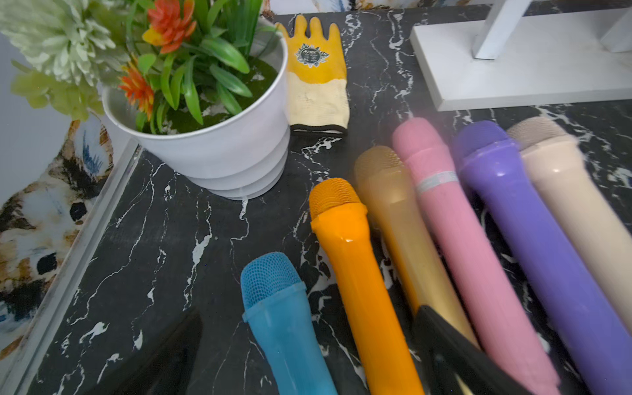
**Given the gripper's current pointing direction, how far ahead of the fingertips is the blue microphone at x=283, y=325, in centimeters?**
3.2

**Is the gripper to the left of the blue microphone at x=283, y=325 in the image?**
No.

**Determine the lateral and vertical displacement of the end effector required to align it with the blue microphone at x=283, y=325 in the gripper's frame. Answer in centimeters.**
1.7 left, 5.1 down

